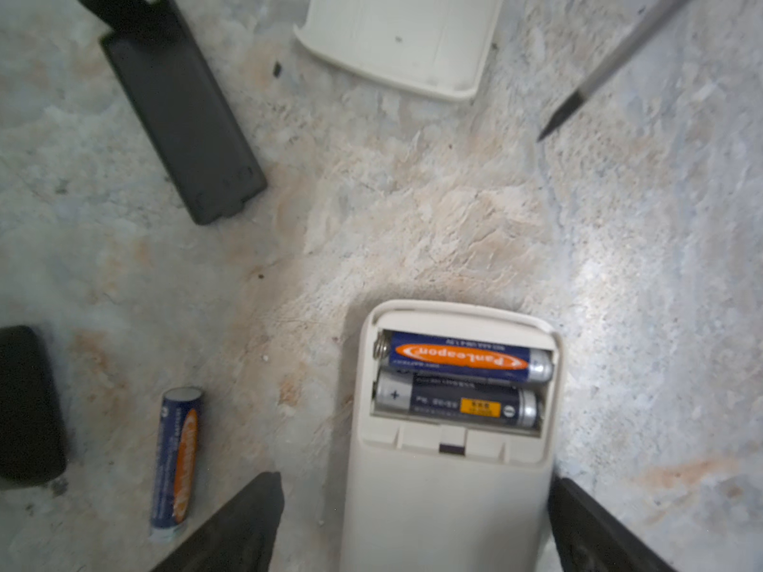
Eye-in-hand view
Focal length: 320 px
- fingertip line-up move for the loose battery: left 70 mm, then up 7 mm
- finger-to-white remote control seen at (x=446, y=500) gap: 13 mm
